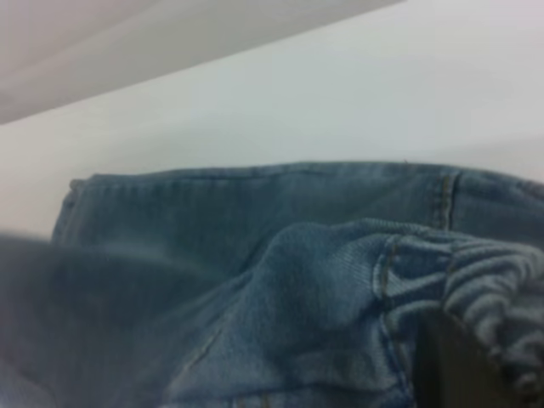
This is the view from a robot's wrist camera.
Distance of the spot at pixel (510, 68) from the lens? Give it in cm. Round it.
33 cm, roughly.
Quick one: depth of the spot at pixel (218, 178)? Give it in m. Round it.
Depth: 0.43 m.
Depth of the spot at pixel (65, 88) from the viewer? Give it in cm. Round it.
Approximately 62 cm.
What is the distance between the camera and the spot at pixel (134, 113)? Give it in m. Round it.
Roughly 0.53 m.
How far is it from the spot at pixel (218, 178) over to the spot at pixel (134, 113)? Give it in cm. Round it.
They're about 15 cm apart.
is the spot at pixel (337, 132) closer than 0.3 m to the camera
No
